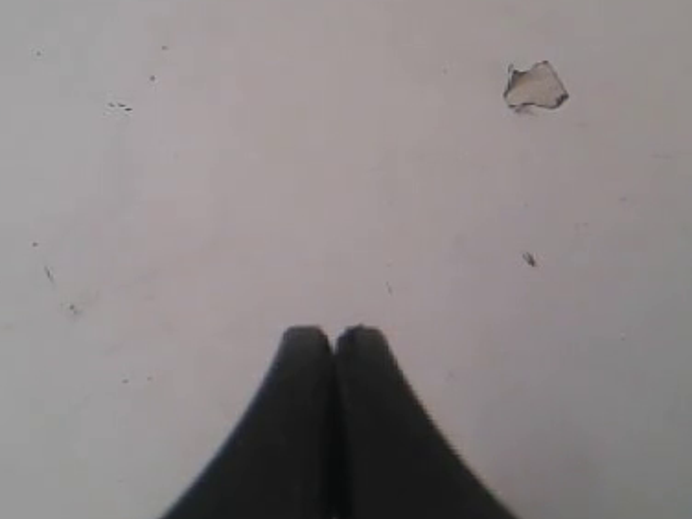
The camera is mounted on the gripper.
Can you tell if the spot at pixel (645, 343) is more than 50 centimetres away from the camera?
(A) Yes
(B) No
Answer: (B)
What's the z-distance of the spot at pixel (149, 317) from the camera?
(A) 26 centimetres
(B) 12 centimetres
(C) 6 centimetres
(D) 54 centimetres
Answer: (A)
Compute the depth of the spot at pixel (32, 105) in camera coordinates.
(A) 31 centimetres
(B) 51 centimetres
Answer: (A)
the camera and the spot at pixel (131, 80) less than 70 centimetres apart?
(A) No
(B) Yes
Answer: (B)
